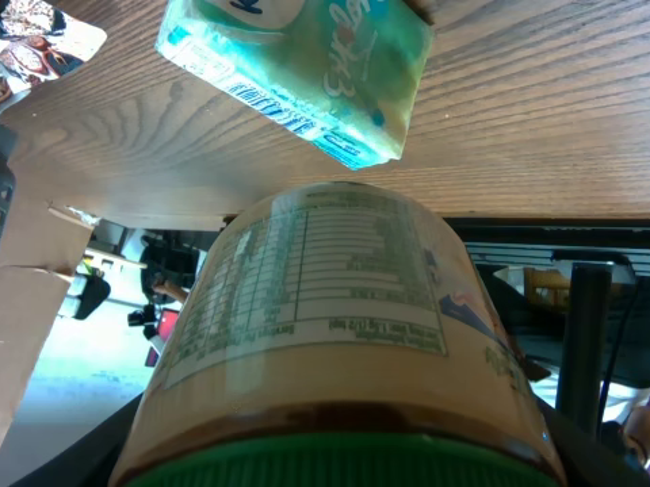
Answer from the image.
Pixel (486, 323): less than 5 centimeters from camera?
no
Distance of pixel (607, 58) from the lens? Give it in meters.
~0.141 meters
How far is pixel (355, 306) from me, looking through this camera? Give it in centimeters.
~6.8 centimeters
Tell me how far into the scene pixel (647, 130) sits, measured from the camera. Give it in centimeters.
~17.1 centimeters
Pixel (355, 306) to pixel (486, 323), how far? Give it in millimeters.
~25 millimeters
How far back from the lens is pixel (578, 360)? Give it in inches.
~11.2 inches
